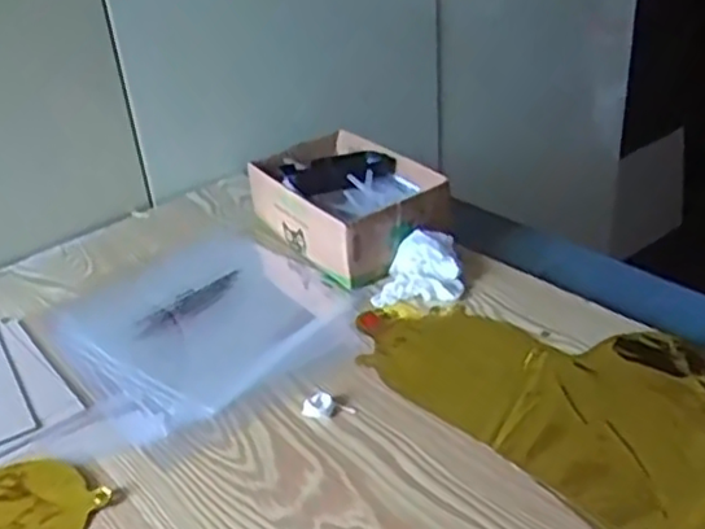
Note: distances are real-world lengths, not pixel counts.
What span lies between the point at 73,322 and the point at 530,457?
1.391 ft

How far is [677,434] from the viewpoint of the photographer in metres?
0.557

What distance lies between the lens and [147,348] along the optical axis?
68.6cm

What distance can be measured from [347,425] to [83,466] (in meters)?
0.194

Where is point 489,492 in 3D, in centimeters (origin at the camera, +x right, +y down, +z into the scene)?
(9.0, 14.9, 52.7)

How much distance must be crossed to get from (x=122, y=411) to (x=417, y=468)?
236mm

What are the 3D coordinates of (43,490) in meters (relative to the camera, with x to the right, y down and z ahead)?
(-0.215, 0.157, 0.545)

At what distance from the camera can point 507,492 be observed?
52.5 centimetres

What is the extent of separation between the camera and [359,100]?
1323mm

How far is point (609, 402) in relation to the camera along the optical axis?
0.588 m

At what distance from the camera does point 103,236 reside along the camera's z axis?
87.5 cm

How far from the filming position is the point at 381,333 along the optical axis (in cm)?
68.7

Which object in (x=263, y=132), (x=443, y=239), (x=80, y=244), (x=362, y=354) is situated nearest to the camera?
(x=362, y=354)

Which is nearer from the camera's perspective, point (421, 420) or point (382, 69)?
point (421, 420)

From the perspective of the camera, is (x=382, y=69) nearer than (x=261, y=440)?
No

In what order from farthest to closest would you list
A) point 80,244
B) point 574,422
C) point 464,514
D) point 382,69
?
point 382,69 → point 80,244 → point 574,422 → point 464,514

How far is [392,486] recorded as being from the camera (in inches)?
21.10

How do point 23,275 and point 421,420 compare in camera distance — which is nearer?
point 421,420

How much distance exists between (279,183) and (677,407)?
0.408 metres

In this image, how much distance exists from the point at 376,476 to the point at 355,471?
15 mm

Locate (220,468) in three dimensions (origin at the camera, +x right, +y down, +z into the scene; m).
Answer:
(-0.093, 0.144, 0.559)

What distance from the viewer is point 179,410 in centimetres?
61.1

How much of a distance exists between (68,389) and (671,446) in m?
0.458
